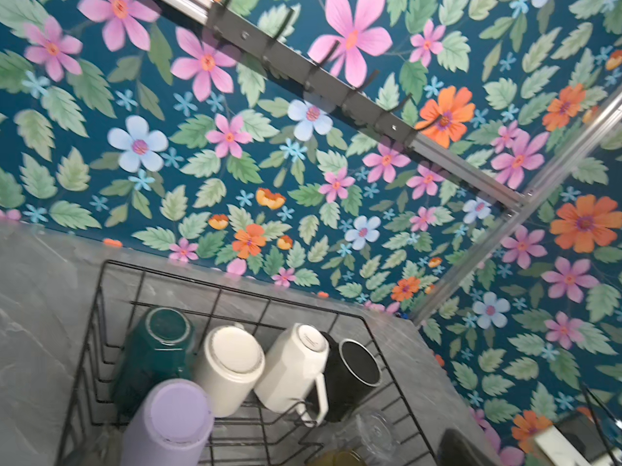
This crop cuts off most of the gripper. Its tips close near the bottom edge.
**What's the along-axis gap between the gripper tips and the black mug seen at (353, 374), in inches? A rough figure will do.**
11 inches

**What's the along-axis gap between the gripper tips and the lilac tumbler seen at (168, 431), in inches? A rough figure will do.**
5 inches

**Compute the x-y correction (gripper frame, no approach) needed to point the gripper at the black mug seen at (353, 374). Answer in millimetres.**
right: 112 millimetres; down: 253 millimetres

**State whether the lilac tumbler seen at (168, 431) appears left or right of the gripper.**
left

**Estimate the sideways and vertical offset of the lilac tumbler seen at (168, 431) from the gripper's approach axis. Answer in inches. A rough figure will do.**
left: 3 inches; down: 6 inches

